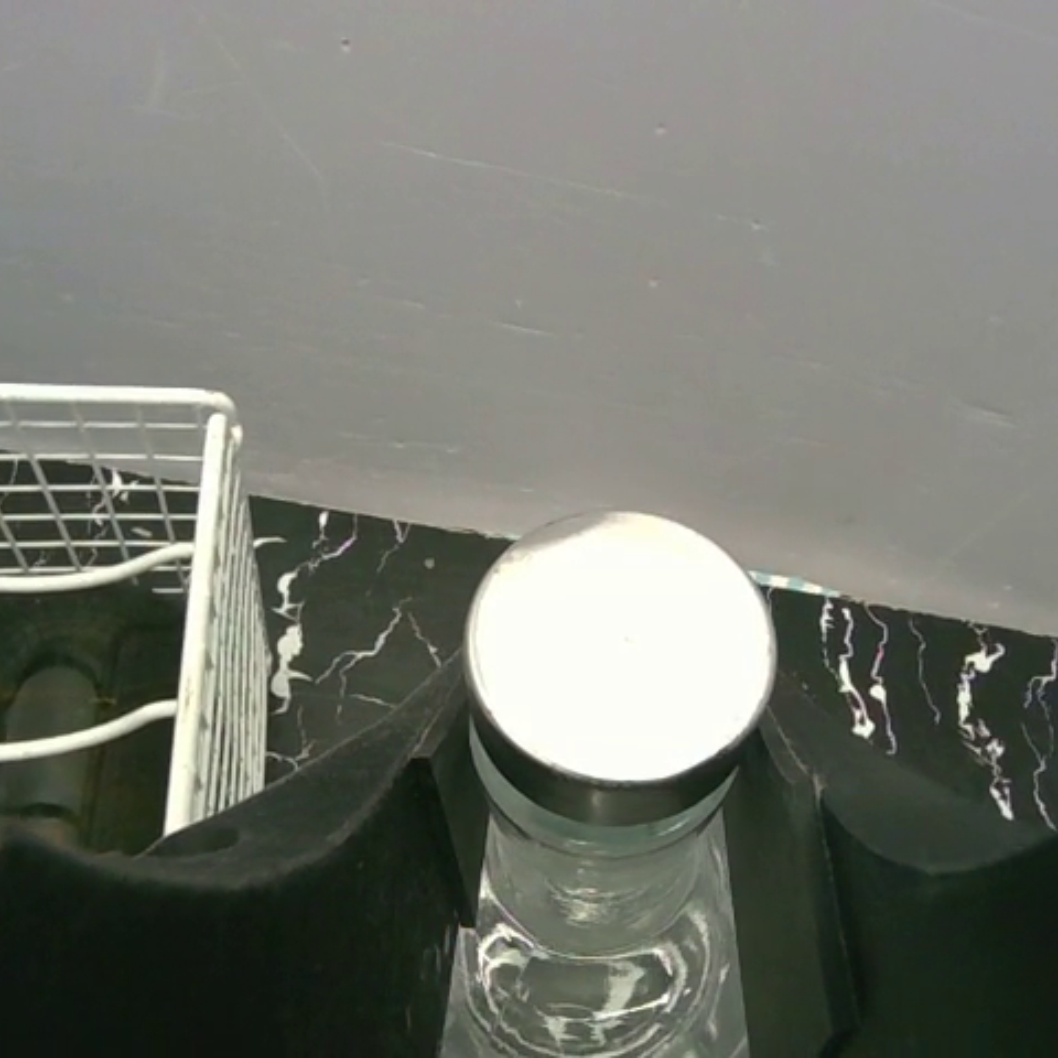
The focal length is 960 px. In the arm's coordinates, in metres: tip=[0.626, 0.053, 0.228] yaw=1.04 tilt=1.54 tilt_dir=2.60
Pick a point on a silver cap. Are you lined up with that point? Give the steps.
Silver cap: at (620, 644)
Where the gripper would land if lowered straight down: (609, 661)
Error right in the picture ≈ -0.006 m
Error up in the picture ≈ -0.019 m
Picture right, in the arm's axes = (cos(yaw), sin(yaw)) = (cos(1.04), sin(1.04)) = (0.506, 0.862)
Picture up, in the arm's axes = (-sin(yaw), cos(yaw)) = (-0.862, 0.506)
Move = error right × picture right + error up × picture up = -0.006 × (0.506, 0.862) + (-0.019) × (-0.862, 0.506) = (0.013, -0.015) m
Target = tip + move = (0.626, 0.053) + (0.013, -0.015) = (0.639, 0.038) m
Distance to move = √(0.013² + (-0.015)²) = 0.01985 m
Lined up (within 0.02 m)? 0.01985 < 0.02, so yes
